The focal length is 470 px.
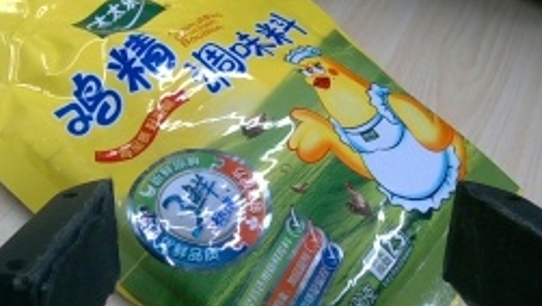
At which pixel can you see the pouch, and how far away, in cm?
(217, 136), 15.4 cm

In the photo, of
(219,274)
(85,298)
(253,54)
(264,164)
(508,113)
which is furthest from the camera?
(508,113)

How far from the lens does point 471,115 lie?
0.226 m

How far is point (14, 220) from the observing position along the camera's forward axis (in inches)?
5.50

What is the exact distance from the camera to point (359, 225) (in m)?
0.145

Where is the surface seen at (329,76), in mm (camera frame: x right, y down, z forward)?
(22, -29, 179)

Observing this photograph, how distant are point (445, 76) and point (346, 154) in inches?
4.15

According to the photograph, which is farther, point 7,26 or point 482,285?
point 7,26

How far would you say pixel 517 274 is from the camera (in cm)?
8.0

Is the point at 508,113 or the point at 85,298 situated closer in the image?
the point at 85,298

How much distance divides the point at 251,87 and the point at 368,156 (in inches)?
1.85

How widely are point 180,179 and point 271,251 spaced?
0.118ft

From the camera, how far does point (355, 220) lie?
14.5 centimetres

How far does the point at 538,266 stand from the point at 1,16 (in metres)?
0.184

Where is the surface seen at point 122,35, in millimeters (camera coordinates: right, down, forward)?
(-55, -43, 171)

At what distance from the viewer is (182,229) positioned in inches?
5.27

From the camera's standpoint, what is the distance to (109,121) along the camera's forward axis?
6.06 inches

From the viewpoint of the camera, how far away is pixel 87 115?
154 mm
